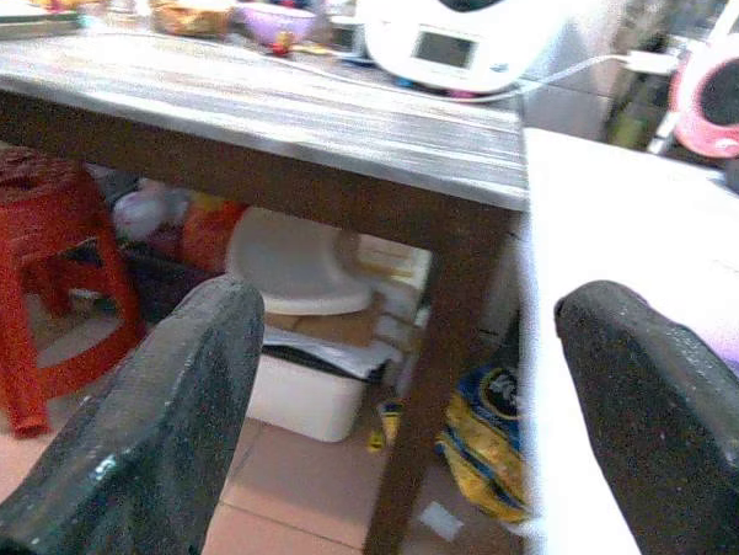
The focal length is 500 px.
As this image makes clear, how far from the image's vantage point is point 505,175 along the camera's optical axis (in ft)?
1.609

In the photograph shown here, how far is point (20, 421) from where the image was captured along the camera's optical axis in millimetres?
875

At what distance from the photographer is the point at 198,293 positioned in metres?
0.088

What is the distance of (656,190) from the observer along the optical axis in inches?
21.15

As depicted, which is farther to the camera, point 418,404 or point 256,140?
point 418,404

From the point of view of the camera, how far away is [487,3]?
78.3 cm

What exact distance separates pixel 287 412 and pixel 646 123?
2.804 ft

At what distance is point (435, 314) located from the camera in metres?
0.547

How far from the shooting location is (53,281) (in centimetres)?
109.2

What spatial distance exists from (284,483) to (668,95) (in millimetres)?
930

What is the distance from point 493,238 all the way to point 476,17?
1.583ft

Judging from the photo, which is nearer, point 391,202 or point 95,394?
point 95,394

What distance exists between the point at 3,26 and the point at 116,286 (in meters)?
0.469

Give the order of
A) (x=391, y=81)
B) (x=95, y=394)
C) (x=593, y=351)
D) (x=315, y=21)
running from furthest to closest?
1. (x=315, y=21)
2. (x=391, y=81)
3. (x=593, y=351)
4. (x=95, y=394)

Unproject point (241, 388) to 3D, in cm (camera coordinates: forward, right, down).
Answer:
(8.9, -2.3, 2.0)

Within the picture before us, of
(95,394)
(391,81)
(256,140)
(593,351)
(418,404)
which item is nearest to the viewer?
(95,394)

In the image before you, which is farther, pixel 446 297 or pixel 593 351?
pixel 446 297

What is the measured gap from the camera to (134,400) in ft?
0.198

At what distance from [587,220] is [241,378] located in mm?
392

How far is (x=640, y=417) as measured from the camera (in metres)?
0.073

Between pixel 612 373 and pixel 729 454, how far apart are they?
24mm

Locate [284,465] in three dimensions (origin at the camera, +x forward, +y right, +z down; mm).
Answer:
(938, -160, 354)

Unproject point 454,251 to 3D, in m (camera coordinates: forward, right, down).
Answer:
(0.502, 0.085, -0.026)
